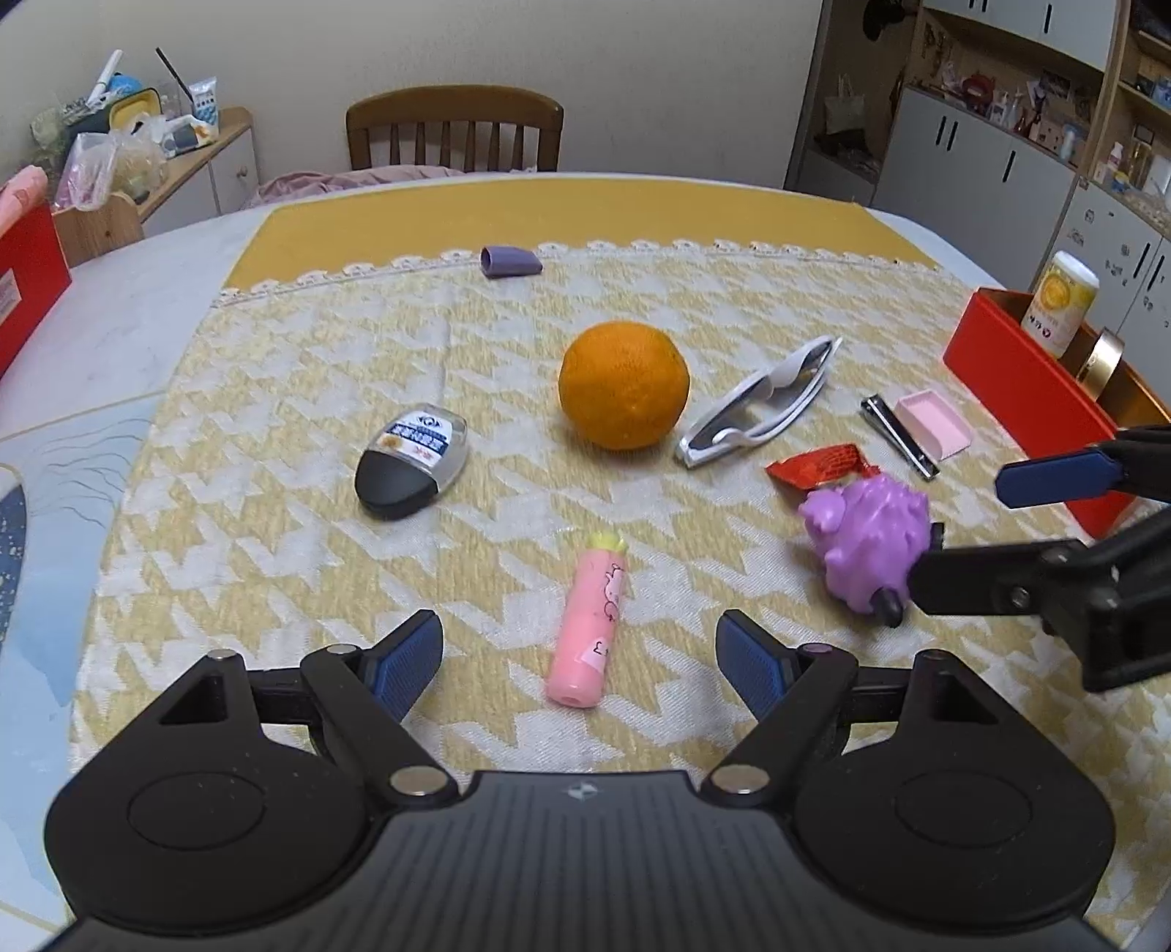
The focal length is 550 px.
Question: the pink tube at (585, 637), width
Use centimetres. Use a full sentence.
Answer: The pink tube at (585, 637) has a width of 1.7 cm.

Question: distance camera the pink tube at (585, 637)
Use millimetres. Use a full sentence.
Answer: In camera coordinates, the pink tube at (585, 637) has a depth of 165 mm.

